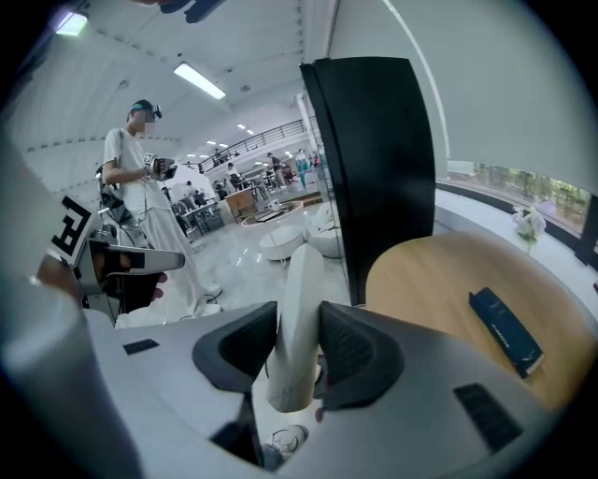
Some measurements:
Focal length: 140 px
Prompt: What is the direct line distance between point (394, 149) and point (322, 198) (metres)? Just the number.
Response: 2.44

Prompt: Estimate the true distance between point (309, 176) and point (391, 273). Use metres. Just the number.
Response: 3.32

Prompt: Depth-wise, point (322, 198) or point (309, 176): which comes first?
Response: point (322, 198)

